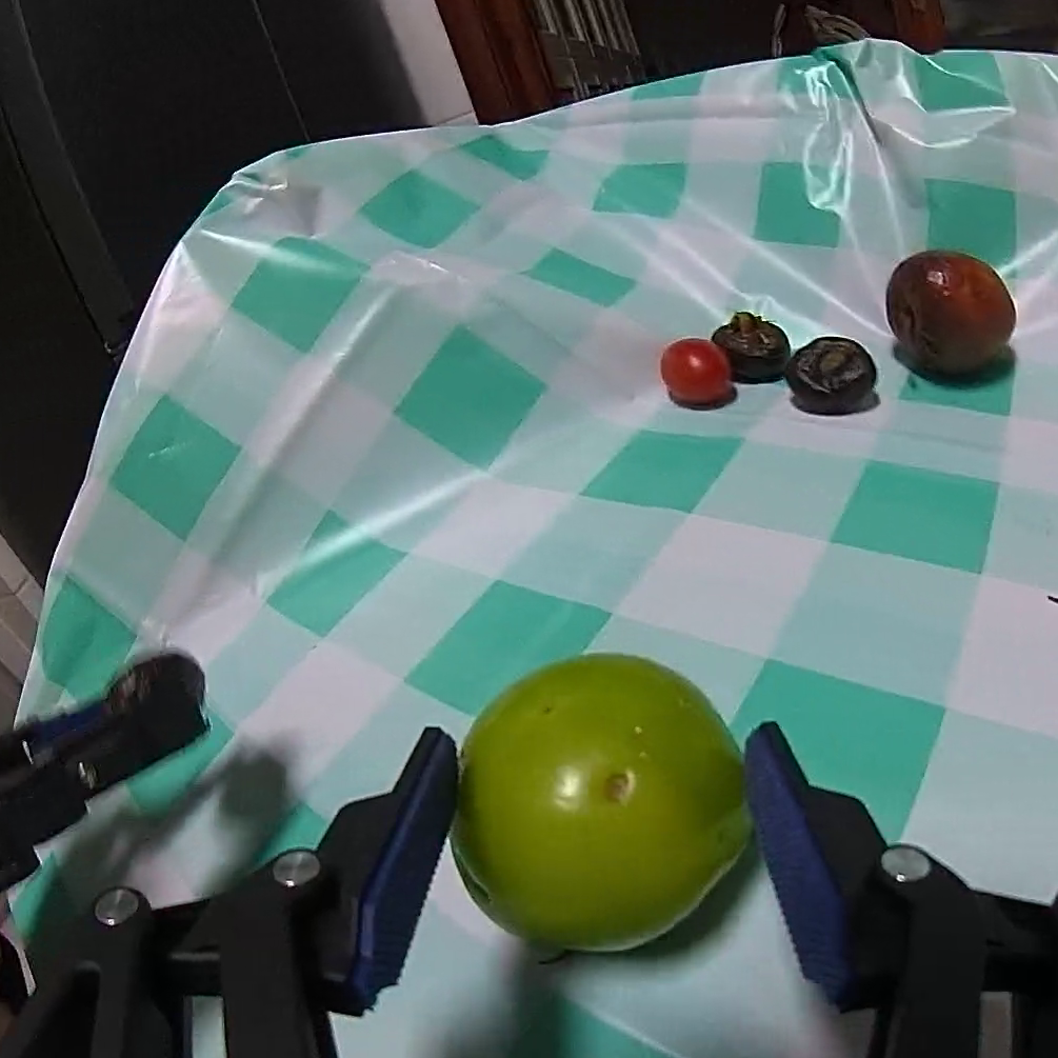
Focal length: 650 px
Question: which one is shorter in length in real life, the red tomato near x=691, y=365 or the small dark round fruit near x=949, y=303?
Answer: red tomato

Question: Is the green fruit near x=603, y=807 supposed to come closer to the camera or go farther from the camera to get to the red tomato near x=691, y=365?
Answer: farther

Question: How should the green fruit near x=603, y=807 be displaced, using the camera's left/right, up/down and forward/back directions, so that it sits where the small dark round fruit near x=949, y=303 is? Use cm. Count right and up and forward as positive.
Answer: 15.8, 16.6, 14.0

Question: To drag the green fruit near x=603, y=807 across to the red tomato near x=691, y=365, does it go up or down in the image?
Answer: up

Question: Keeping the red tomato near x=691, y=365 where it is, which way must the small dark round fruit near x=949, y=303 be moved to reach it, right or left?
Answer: left

